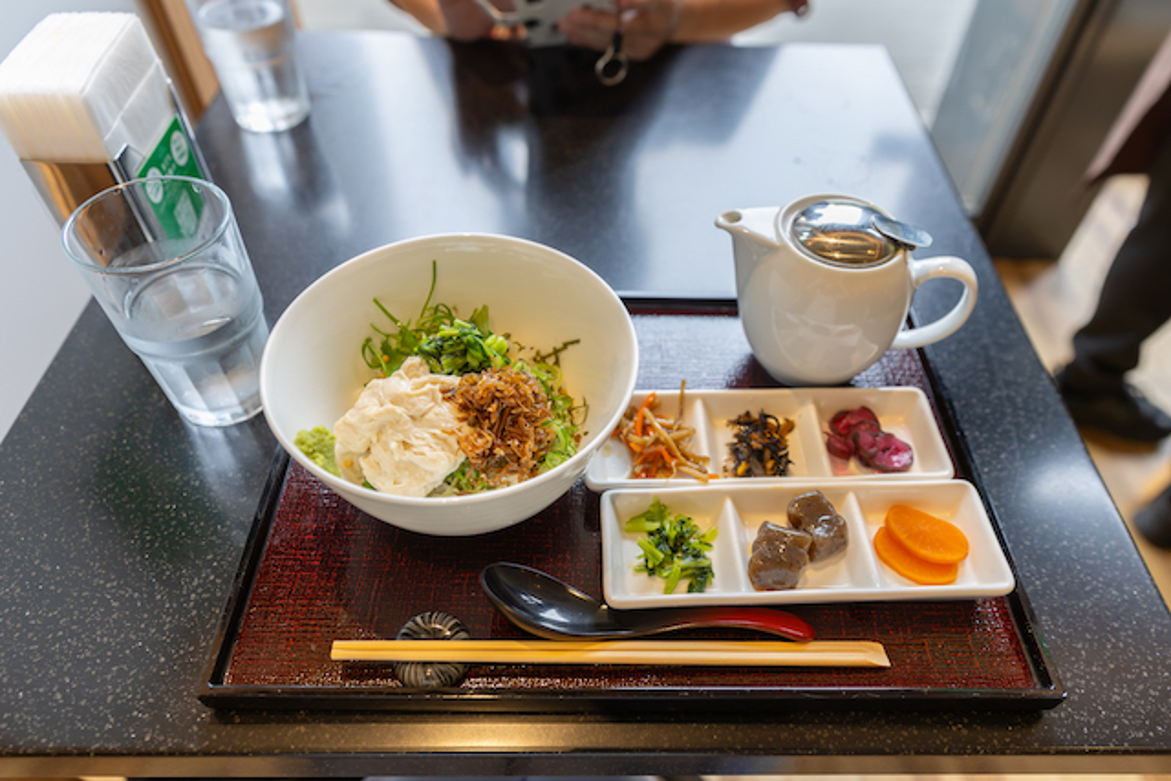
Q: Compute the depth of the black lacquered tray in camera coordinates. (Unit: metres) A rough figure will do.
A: approximately 0.39 meters
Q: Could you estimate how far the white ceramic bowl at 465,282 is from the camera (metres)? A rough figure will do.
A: approximately 0.45 meters
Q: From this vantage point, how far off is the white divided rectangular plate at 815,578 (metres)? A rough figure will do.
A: approximately 0.40 meters
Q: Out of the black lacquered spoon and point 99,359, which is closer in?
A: the black lacquered spoon
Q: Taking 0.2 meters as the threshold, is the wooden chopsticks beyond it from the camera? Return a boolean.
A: true
